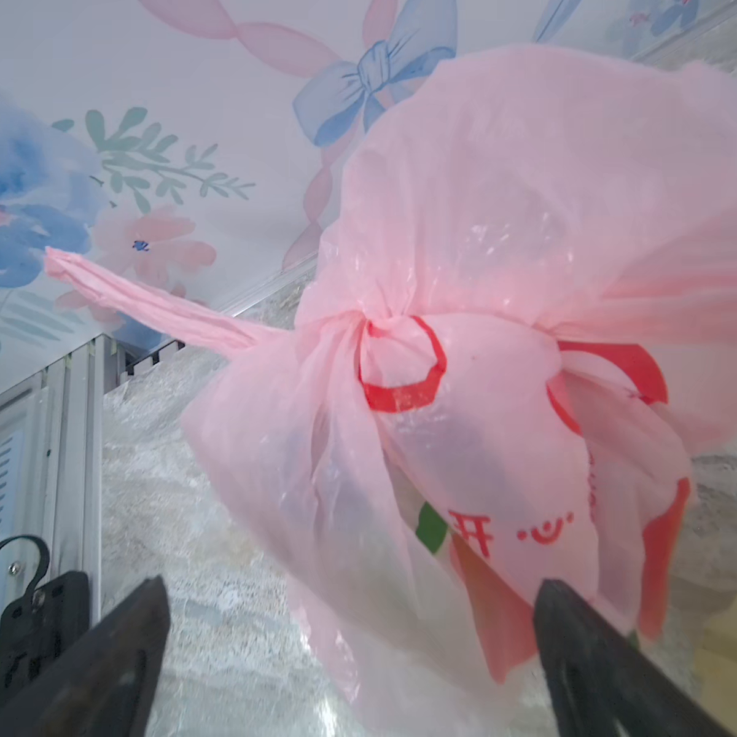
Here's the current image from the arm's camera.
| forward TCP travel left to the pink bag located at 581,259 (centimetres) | 5.5 |
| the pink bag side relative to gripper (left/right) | right |
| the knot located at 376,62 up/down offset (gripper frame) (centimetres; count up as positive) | +14.2 |
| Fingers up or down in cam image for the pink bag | up |
